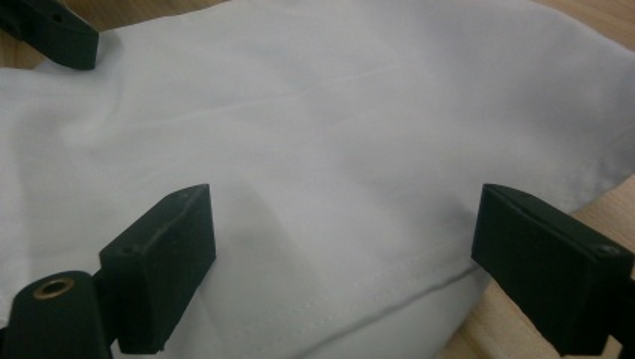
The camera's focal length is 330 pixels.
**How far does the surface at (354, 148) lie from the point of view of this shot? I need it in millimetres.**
129 mm.

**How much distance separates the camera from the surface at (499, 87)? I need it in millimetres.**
127 mm.

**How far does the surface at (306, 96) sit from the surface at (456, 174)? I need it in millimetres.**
70 mm.

